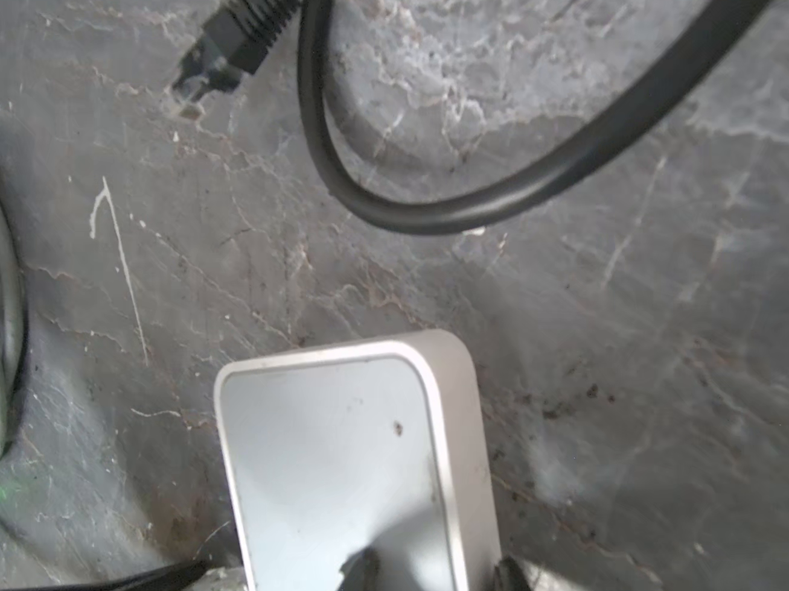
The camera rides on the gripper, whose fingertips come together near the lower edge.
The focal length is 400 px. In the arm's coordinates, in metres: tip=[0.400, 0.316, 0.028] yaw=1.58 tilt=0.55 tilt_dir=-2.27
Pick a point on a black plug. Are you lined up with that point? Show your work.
Black plug: at (225, 55)
Going straight down, the gripper lands at: (434, 575)
Offset right in the image ≈ -0.053 m
Offset up in the image ≈ 0.114 m
Image right, in the arm's axes = (cos(yaw), sin(yaw)) = (cos(1.58), sin(1.58)) = (-0.009, 1.000)
Image up, in the arm's axes = (-sin(yaw), cos(yaw)) = (-1.000, -0.009)
Move = offset right × image right + offset up × image up = -0.053 × (-0.009, 1.000) + 0.114 × (-1.000, -0.009) = (-0.114, -0.054) m
Goal = tip + move = (0.400, 0.316) + (-0.114, -0.054) = (0.286, 0.262) m
Distance to move = √((-0.114)² + (-0.054)²) = 0.126 m
Lined up (within 0.02 m)? 0.126 ≥ 0.02, so no
